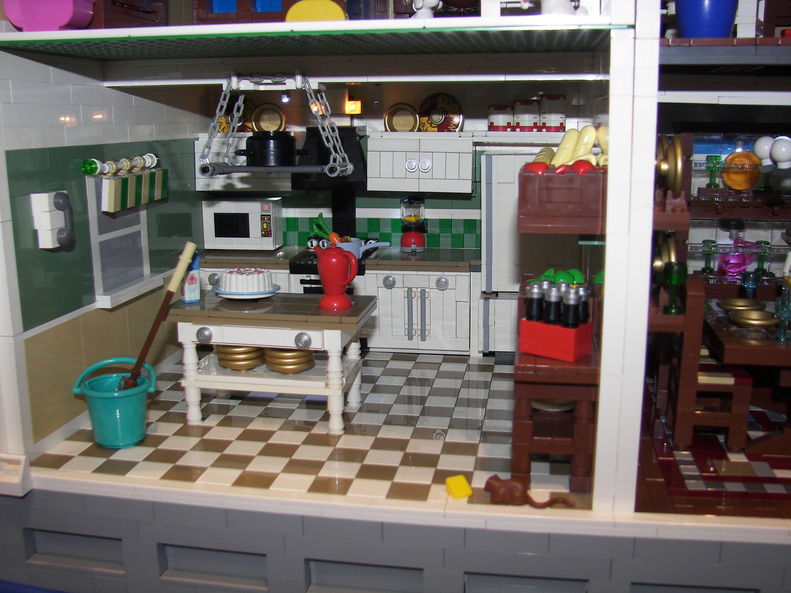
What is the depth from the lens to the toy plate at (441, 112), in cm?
52.6
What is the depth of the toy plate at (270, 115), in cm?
55.6
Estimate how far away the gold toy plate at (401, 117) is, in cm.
53.0
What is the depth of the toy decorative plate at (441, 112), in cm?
52.6
